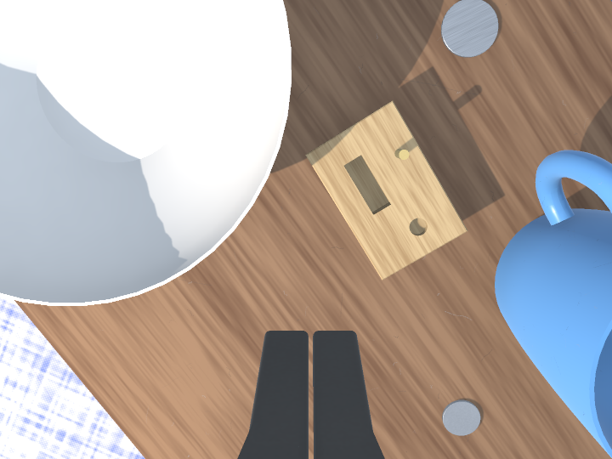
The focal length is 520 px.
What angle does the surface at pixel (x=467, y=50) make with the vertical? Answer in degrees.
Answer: ~90 deg.
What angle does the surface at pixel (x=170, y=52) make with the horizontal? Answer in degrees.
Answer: ~0 deg.
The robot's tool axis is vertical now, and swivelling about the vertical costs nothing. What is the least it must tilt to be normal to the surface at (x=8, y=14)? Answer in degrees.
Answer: ~39 deg.
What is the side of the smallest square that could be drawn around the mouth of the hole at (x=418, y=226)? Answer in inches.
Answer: ~0.3 inches.
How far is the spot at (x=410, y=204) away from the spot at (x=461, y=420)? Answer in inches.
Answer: ~4.7 inches.
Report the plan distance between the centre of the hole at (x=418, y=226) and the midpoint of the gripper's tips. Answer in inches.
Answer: ~1.7 inches.
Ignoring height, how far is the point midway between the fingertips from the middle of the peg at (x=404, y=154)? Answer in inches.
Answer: ~2.0 inches.
